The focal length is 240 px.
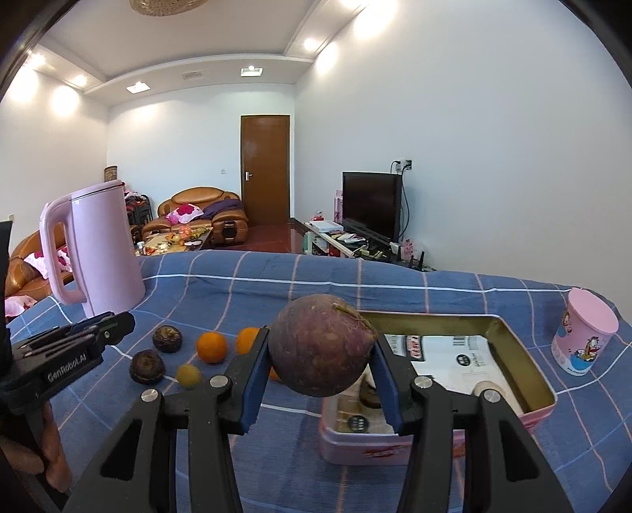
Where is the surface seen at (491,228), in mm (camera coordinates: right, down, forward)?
(844, -212, 955)

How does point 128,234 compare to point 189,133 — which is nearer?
point 128,234

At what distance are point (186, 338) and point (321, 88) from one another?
3.371 m

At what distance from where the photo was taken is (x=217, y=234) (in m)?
2.997

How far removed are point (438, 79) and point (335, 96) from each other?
5.182 feet

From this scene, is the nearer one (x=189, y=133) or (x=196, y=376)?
(x=196, y=376)

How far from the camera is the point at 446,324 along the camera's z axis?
0.253 m

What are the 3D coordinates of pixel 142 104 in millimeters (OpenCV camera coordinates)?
(-3133, -2976, 2648)

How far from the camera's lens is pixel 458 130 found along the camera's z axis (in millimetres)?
1000

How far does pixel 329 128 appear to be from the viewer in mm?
2516

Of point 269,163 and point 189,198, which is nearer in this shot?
point 189,198

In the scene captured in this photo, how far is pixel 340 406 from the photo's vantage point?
0.189 meters

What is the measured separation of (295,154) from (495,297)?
166.49 inches

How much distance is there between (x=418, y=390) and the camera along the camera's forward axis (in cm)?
6.8

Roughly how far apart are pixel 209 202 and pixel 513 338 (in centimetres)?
388.5

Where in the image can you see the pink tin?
[539,410]

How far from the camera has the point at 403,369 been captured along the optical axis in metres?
0.081

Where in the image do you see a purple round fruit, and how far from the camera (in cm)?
[322,344], 9.0 cm

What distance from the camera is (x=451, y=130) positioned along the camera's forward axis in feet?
3.431
